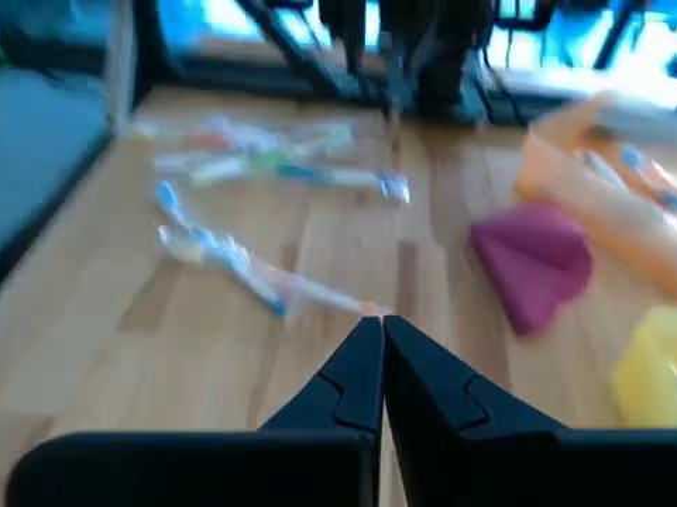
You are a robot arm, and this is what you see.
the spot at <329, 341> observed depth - 35.0 centimeters
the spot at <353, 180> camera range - 47.8 centimeters
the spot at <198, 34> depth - 65.4 centimeters
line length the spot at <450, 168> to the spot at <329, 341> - 26.2 centimeters
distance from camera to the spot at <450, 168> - 50.7 centimeters
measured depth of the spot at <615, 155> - 52.3 centimeters
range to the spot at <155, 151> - 49.3 centimeters
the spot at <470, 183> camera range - 49.1 centimeters
